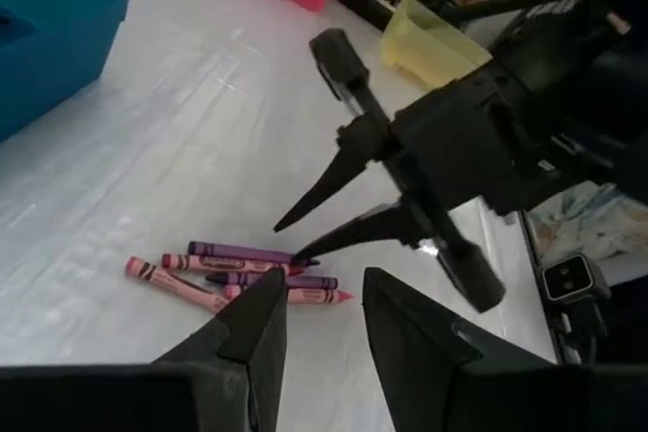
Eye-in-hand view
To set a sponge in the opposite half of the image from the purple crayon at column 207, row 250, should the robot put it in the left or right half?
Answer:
right
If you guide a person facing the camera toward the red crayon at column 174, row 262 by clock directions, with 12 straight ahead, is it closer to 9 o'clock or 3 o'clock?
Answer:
3 o'clock
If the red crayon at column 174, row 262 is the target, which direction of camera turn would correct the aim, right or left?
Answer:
left
